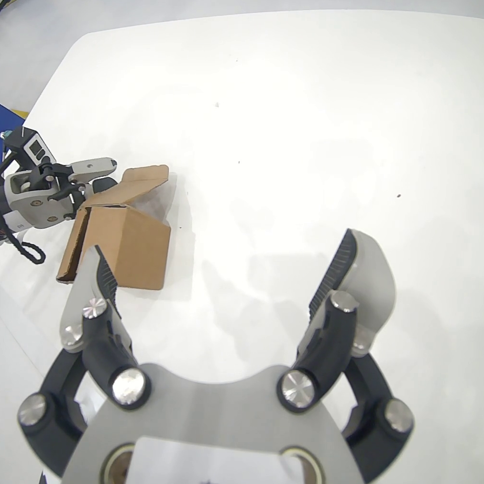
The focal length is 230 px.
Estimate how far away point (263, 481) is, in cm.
4.2
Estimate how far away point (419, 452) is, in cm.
16.5
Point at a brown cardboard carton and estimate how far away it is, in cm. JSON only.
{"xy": [132, 240], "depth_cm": 24.4}
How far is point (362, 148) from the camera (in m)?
0.243
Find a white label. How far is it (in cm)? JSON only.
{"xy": [162, 468], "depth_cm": 4.4}
